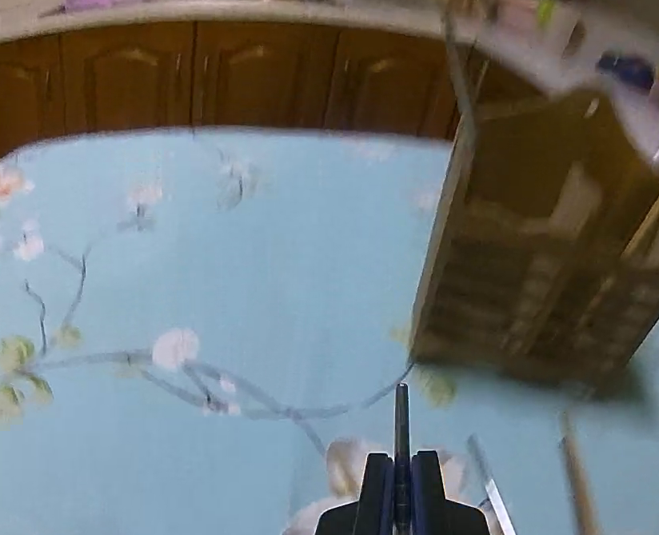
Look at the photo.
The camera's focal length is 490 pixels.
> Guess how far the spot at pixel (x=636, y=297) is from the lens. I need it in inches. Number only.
10
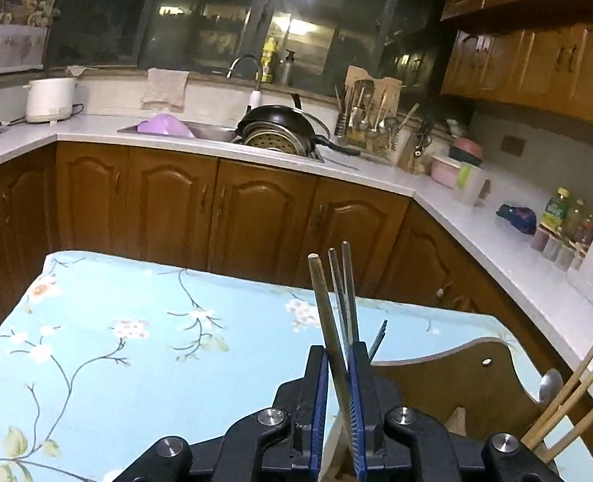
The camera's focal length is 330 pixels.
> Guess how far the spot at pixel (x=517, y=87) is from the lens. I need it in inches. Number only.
38
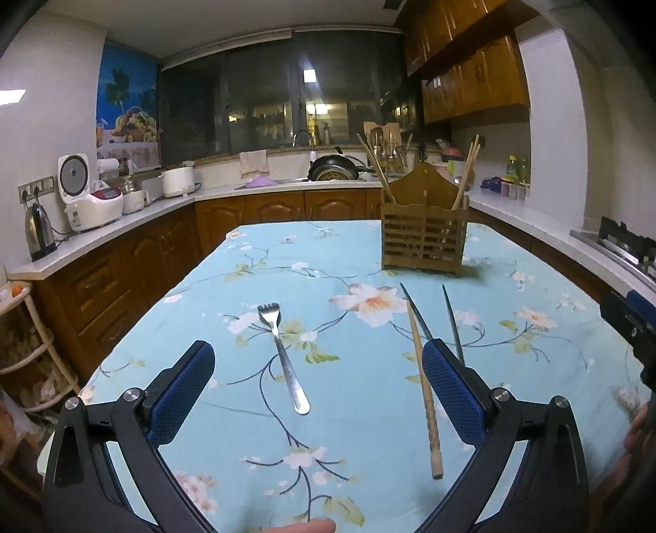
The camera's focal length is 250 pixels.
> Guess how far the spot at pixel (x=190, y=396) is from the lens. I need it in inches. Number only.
3
